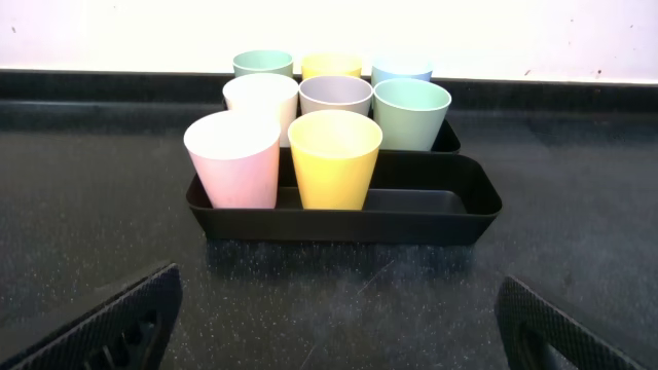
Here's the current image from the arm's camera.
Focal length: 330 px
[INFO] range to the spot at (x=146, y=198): 33.2cm.
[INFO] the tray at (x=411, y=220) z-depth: 25.8cm.
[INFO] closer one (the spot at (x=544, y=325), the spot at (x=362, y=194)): The spot at (x=544, y=325).
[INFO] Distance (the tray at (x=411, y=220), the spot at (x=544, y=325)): 18.2cm.
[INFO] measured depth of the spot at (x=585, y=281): 25.9cm.
